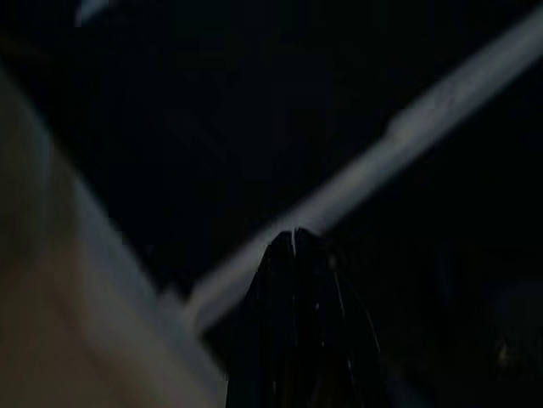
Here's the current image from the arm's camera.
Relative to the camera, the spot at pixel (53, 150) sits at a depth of 70 centimetres.
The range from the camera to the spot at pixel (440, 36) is 66 centimetres.
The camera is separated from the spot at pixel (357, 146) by 65 centimetres.
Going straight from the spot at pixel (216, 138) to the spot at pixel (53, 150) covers 34 centimetres.
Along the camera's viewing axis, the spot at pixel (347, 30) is 66 centimetres out.
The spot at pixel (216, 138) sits 66 centimetres from the camera.
